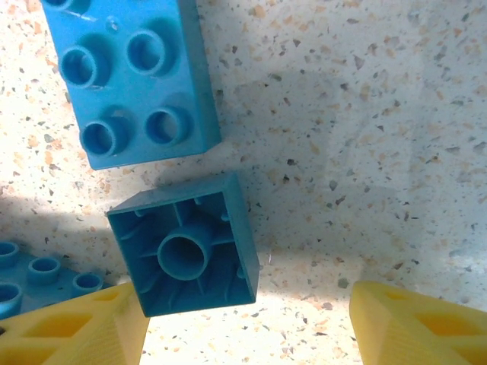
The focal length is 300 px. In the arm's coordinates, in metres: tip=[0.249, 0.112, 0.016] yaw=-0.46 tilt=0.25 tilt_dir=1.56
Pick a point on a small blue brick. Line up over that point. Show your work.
Small blue brick: pixel (34, 283)
Where the gripper would land: (251, 280)
Gap right in the picture ≈ -0.070 m
Gap up in the picture ≈ 0.003 m
Picture right, in the arm's axes = (cos(yaw), sin(yaw)) = (cos(-0.46), sin(-0.46)) = (0.896, -0.444)
Picture up, in the arm's axes = (-sin(yaw), cos(yaw)) = (0.444, 0.896)
Move = gap right × picture right + gap up × picture up = -0.070 × (0.896, -0.444) + 0.003 × (0.444, 0.896) = (-0.061, 0.034) m
Goal = tip + move = (0.249, 0.112) + (-0.061, 0.034) = (0.188, 0.146) m
Distance to move = √((-0.061)² + 0.034²) = 0.070 m
Lined up before the move (within 0.02 m)? 0.070 ≥ 0.02, so no
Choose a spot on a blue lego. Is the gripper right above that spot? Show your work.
Blue lego: pixel (134, 66)
Where the gripper would land: (251, 280)
Gap right in the picture ≈ -0.022 m
Gap up in the picture ≈ 0.066 m
Picture right, in the arm's axes = (cos(yaw), sin(yaw)) = (cos(-0.46), sin(-0.46)) = (0.896, -0.444)
Picture up, in the arm's axes = (-sin(yaw), cos(yaw)) = (0.444, 0.896)
Move = gap right × picture right + gap up × picture up = -0.022 × (0.896, -0.444) + 0.066 × (0.444, 0.896) = (0.010, 0.069) m
Goal = tip + move = (0.249, 0.112) + (0.010, 0.069) = (0.259, 0.181) m
Distance to move = √(0.010² + 0.069²) = 0.070 m
Lined up (within 0.02 m)? 0.070 ≥ 0.02, so no
